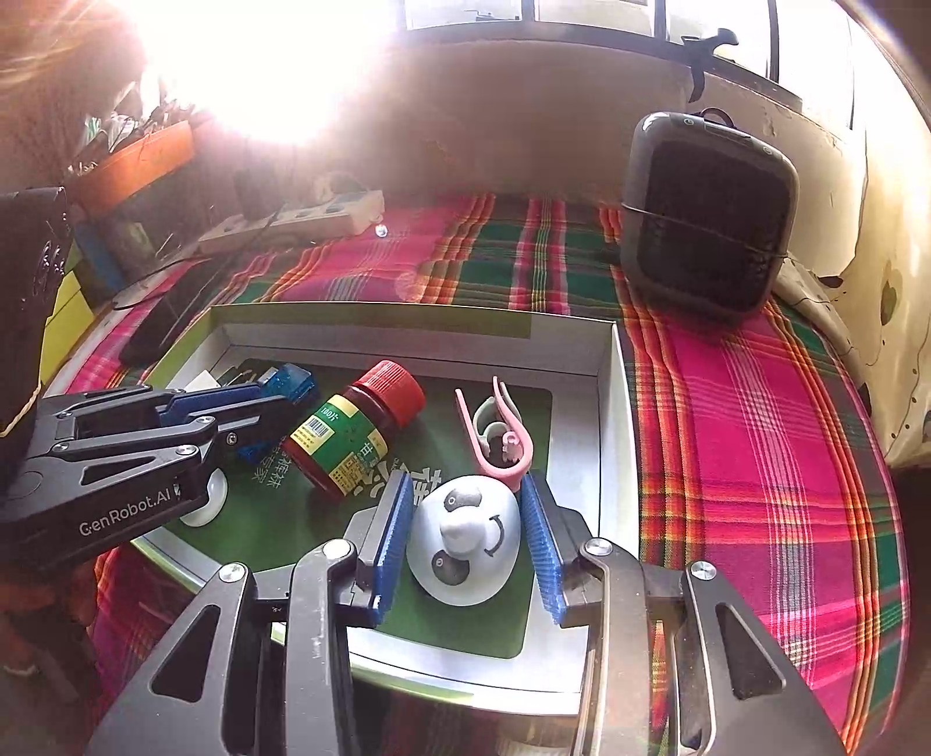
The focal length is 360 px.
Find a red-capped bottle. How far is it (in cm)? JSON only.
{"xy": [344, 439], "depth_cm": 12.3}
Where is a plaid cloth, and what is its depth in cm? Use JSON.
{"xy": [764, 476], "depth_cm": 12.6}
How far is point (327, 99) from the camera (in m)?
0.310
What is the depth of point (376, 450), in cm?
13.2
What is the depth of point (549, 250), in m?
0.274
